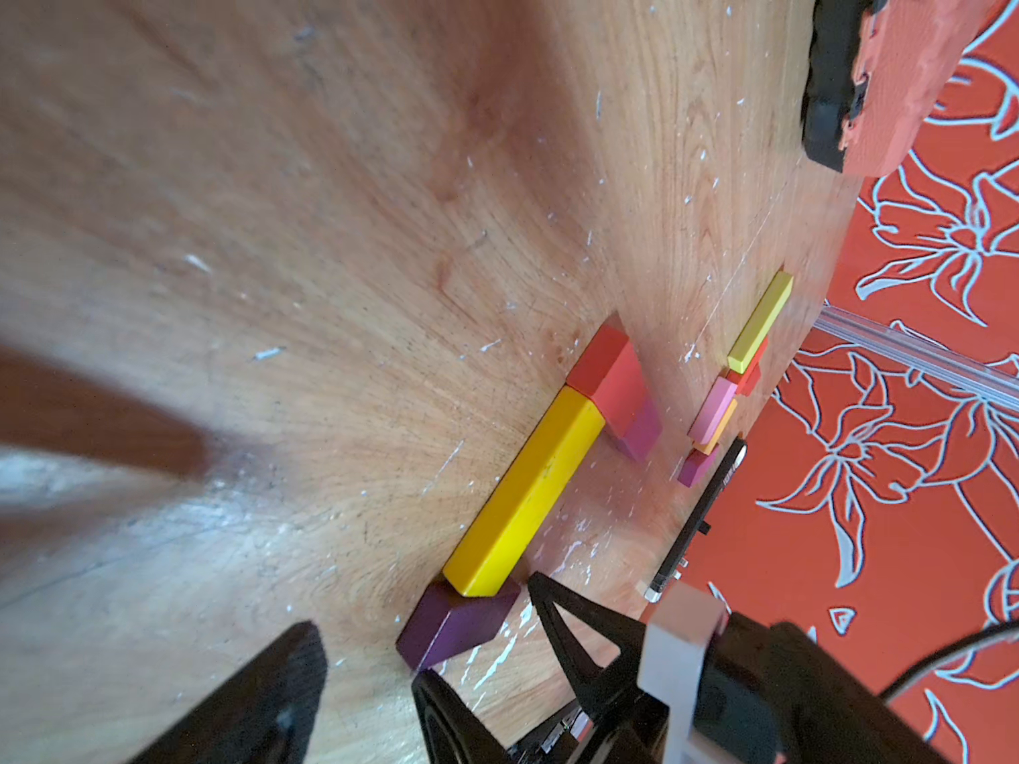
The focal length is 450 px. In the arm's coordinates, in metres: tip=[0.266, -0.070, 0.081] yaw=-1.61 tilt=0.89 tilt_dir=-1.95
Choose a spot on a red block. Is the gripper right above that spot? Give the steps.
Red block: at (609, 377)
Where the gripper would land: (363, 474)
Gap right in the picture ≈ 0.101 m
Gap up in the picture ≈ -0.023 m, after correcting for the viewing angle (in raw pixels, the point is above the landing spot)
Picture right, in the arm's axes = (cos(yaw), sin(yaw)) = (cos(-1.61), sin(-1.61)) = (-0.039, -0.999)
Picture up, in the arm's axes = (-sin(yaw), cos(yaw)) = (0.999, -0.039)
Move = gap right × picture right + gap up × picture up = 0.101 × (-0.039, -0.999) + (-0.023) × (0.999, -0.039) = (-0.027, -0.100) m
New position = tip + move = (0.266, -0.070) + (-0.027, -0.100) = (0.239, -0.170) m
Length of the move = √((-0.027)² + (-0.100)²) = 0.104 m
Lined up (within 0.02 m)? 0.104 ≥ 0.02, so no
